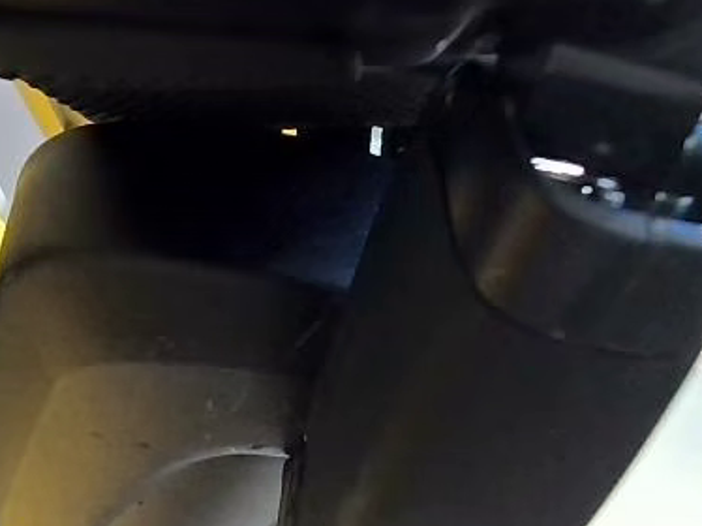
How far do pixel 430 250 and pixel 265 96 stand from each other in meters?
0.03

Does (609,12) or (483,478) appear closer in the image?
(609,12)

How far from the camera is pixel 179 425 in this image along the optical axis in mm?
104

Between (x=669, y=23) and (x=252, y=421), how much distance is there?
0.09 m

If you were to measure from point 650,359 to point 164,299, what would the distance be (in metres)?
0.07

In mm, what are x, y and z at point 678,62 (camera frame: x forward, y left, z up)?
(66, -36, 22)

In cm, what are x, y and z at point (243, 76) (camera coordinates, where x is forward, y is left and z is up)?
(6.2, 1.2, 2.1)

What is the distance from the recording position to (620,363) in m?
0.08

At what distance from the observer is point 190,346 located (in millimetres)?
95

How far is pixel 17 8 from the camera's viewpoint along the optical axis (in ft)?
0.19

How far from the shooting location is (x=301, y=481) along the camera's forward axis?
104 mm

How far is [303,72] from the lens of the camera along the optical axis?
0.06 metres

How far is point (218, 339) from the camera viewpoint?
94 mm

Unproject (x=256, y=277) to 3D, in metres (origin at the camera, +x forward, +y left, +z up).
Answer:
(0.089, 0.015, -0.002)

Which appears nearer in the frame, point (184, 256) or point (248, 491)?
point (184, 256)

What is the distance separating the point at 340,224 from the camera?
0.10 m

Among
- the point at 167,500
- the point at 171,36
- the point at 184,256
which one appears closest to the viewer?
the point at 171,36

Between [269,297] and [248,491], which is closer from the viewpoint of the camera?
[269,297]

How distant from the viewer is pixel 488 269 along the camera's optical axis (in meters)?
0.07

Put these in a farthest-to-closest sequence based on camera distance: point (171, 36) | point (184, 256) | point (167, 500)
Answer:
point (167, 500) → point (184, 256) → point (171, 36)

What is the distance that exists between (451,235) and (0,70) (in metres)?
0.06
